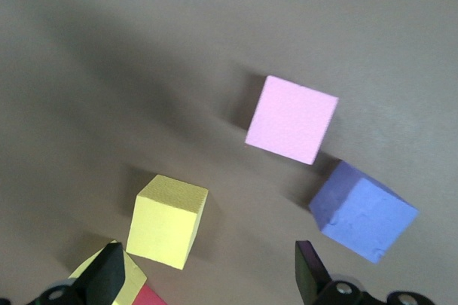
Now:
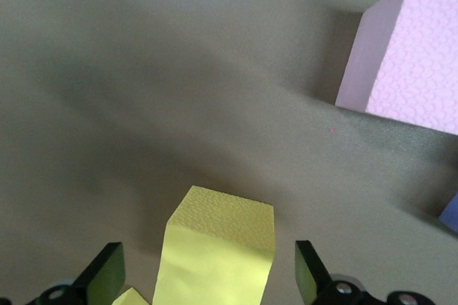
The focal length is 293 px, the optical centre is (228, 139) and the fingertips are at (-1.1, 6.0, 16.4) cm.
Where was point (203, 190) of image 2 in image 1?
[164, 178]
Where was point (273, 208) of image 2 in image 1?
[208, 191]
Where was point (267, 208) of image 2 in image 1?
[203, 191]
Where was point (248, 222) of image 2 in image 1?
[187, 197]
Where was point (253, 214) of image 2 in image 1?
[192, 193]
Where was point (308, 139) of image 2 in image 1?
[233, 151]
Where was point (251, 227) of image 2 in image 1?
[188, 200]
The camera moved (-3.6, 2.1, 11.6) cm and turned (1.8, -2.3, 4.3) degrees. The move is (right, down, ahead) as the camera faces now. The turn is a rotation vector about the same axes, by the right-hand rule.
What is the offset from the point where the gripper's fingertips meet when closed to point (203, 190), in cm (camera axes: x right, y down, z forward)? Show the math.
Match in image 1: (164, 178)
Lens distortion: small
Without the rotation = (164, 178) rotated by (-1.8, 2.3, -4.3) degrees = (179, 191)
Parallax in x = 179 - 203 = -24 px
Pixels from centre = 179 - 228 = -49 px
Depth = (focal length * move right - pixels from centre * move ahead) / parallax = (293 * (-3.6) - (-49) * 11.6) / (-24) = (-1054.8 - (-568.4)) / (-24) = -486.4 / (-24) = 20.3 cm
Right of the camera = (x - centre x) * depth / focal length = (203 - 228) * 20.3 / 293 = -1.7 cm
Down from the camera = (y - centre y) * depth / focal length = (190 - 139) * 20.3 / 293 = 3.5 cm
Offset = (right, down, depth) - fingertips = (-1.7, 3.5, 20.3) - (-1.1, 6.0, 16.4) = (-0.6, -2.5, 3.9) cm
Between the fingers? no
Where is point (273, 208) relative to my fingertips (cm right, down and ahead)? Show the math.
Match in image 1: (208, 191)
Lens distortion: small
Without the rotation = (208, 191) rotated by (-1.8, 2.3, -4.3) degrees = (224, 201)
Parallax in x = 224 - 273 = -49 px
Pixels from centre = 224 - 228 = -4 px
Depth = (focal length * move right - pixels from centre * move ahead) / parallax = (293 * (-3.6) - (-4) * 11.6) / (-49) = (-1054.8 - (-46.4)) / (-49) = -1008.4 / (-49) = 20.6 cm
Right of the camera = (x - centre x) * depth / focal length = (273 - 228) * 20.6 / 293 = 3.2 cm
Down from the camera = (y - centre y) * depth / focal length = (208 - 139) * 20.6 / 293 = 4.9 cm
Offset = (right, down, depth) - fingertips = (3.2, 4.9, 20.6) - (-1.1, 6.0, 16.4) = (4.3, -1.1, 4.2) cm
Between the fingers? no
